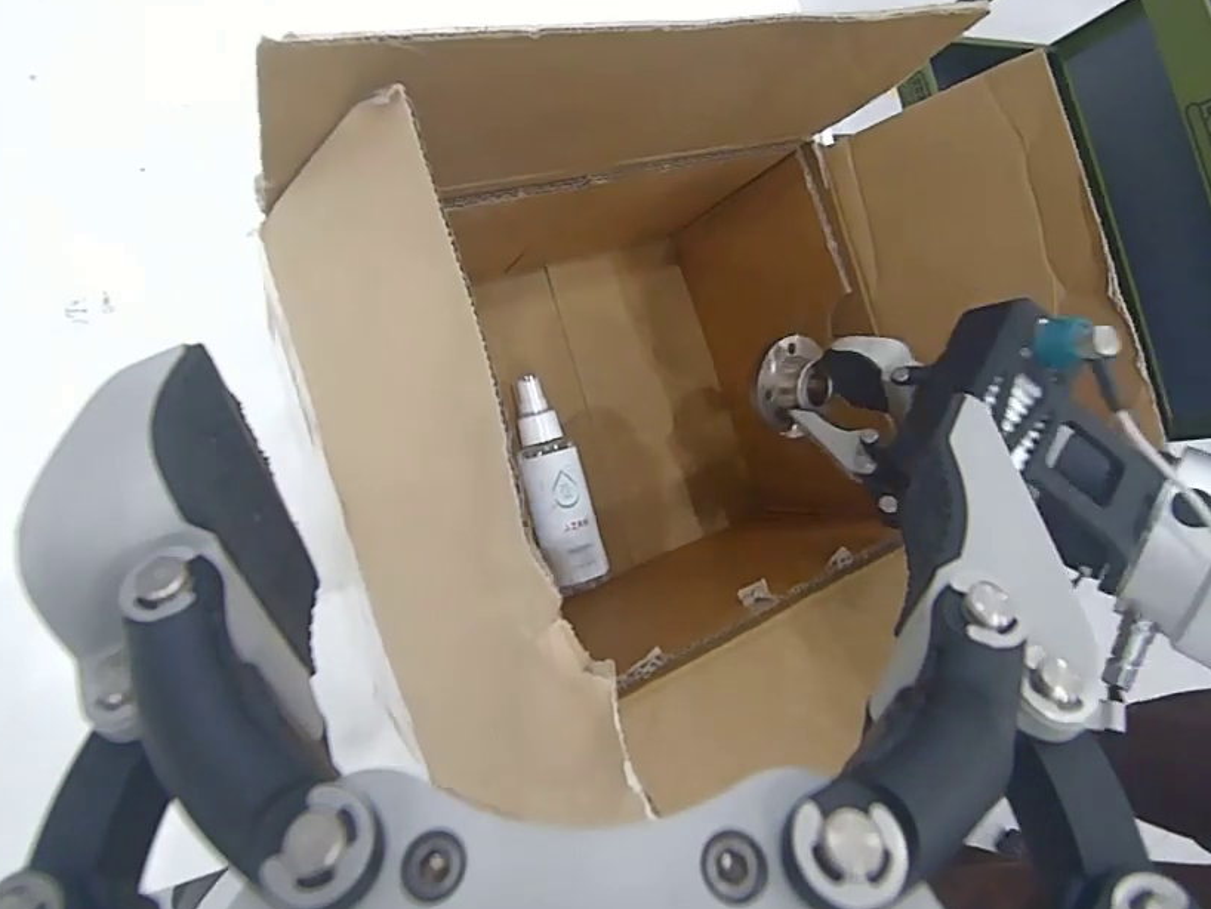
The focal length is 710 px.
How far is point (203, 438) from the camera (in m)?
0.095
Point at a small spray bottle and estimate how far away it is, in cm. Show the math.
Location: (563, 515)
Opposite edges: (523, 375), (583, 589)
Size in pixels = √((583 - 523)² + (589 - 375)²) = 222 px
Real size ≈ 14.1 cm
Depth = focal length × real size / size in pixels = 710 × 14.1 / 222 = 45.1 cm
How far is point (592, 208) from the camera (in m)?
0.399
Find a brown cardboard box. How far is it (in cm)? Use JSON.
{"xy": [404, 222], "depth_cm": 20.1}
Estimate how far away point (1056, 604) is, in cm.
8.9
